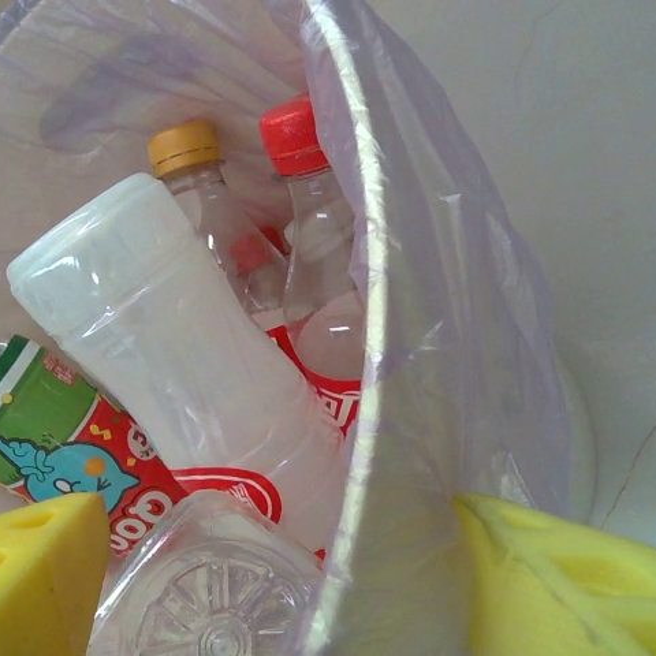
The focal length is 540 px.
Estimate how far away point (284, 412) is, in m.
0.162
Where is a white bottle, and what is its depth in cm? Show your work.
Pixel: (125, 283)
Opposite edges: (139, 424), (262, 332)
Size in the image = sqrt((262 - 139)**2 + (424 - 332)**2) = 154 px
Real size ~ 4.6 cm
Depth = focal length * real size / size in the image = 540 * 4.6 / 154 = 16.1 cm
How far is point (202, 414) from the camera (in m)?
0.157
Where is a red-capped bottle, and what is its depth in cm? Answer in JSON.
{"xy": [324, 313], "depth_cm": 17.9}
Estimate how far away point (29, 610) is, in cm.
6.6
